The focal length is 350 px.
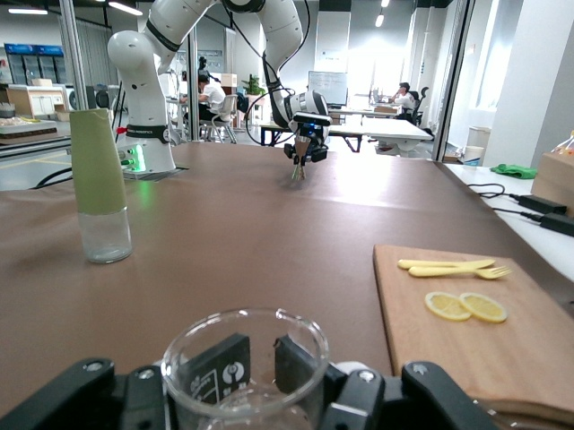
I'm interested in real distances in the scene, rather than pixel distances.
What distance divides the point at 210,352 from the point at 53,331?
1.214 ft

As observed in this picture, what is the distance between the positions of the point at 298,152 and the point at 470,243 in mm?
539

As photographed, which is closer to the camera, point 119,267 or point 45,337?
point 45,337

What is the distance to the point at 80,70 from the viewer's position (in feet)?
5.751

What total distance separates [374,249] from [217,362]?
520mm

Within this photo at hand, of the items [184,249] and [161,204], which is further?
[161,204]

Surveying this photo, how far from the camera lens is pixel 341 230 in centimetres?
73.6

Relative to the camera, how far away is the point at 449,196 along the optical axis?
1036 millimetres

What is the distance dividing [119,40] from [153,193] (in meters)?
0.403

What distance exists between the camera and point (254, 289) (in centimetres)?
50.4

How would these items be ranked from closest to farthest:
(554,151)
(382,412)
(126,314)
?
(382,412) < (126,314) < (554,151)

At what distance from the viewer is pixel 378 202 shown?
938 mm

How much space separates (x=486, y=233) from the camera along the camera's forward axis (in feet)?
2.506

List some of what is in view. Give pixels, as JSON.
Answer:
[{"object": "beaker", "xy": [242, 359]}]

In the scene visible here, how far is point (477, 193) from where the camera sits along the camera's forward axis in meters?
1.088

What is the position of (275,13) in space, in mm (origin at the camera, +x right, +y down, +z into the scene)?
(-39, -586, 995)

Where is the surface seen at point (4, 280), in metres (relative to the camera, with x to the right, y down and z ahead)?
(-0.403, 0.091, 0.486)

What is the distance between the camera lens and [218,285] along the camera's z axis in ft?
1.671
